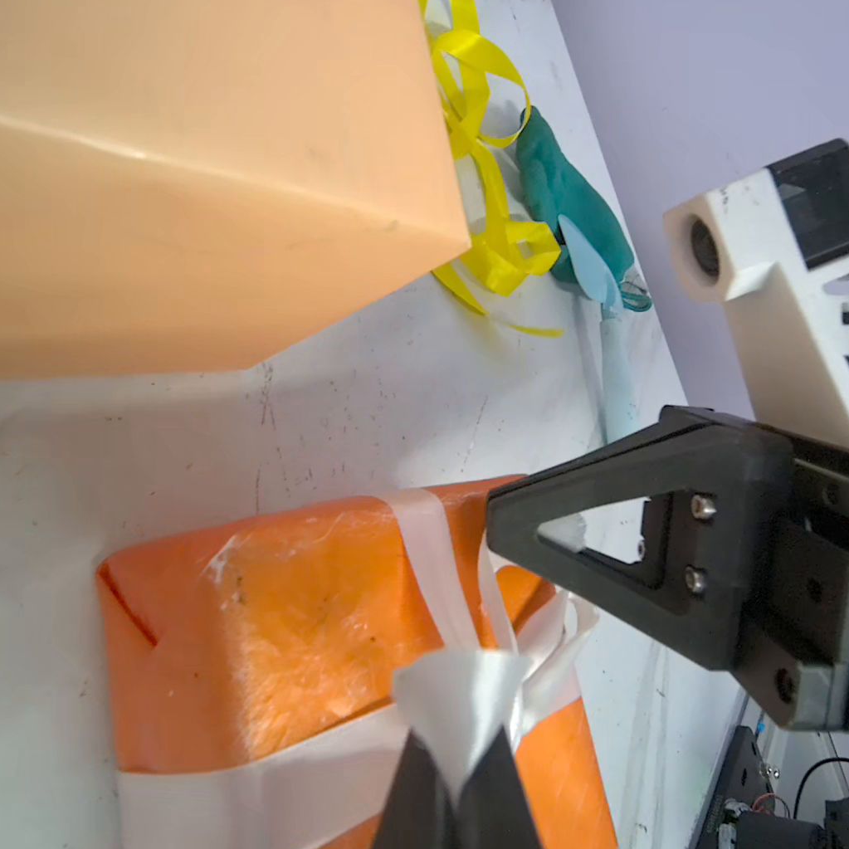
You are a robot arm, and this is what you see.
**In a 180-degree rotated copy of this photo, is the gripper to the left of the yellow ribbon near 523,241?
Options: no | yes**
no

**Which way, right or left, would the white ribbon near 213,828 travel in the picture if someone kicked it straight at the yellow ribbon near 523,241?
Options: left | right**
right

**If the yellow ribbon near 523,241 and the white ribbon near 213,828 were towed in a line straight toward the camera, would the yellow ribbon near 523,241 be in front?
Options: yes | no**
no

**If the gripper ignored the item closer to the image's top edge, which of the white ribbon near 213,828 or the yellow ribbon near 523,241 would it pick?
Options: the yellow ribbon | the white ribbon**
the white ribbon

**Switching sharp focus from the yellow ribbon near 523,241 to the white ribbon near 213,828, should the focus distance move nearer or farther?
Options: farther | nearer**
nearer

